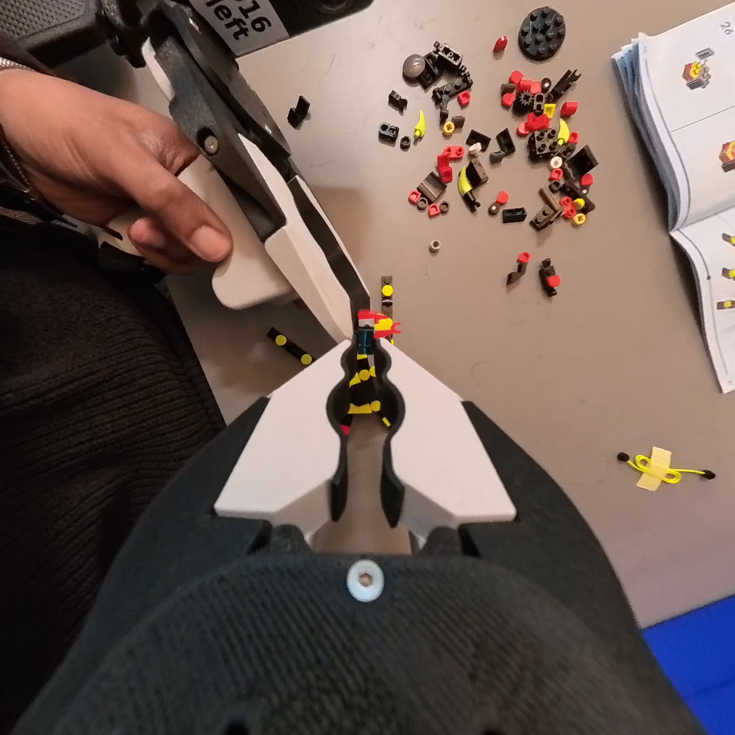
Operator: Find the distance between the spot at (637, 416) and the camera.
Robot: 24.4 centimeters or so.
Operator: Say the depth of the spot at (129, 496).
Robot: About 18.8 centimeters from the camera.
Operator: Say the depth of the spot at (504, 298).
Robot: Somewhere near 23.8 centimeters.
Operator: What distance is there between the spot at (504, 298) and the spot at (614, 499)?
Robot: It comes to 18.6 centimeters.
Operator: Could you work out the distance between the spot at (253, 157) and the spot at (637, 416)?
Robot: I get 31.2 centimeters.
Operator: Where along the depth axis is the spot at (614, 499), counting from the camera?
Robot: 24.9 centimeters from the camera.
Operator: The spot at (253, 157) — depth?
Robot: Close to 12.6 centimeters.
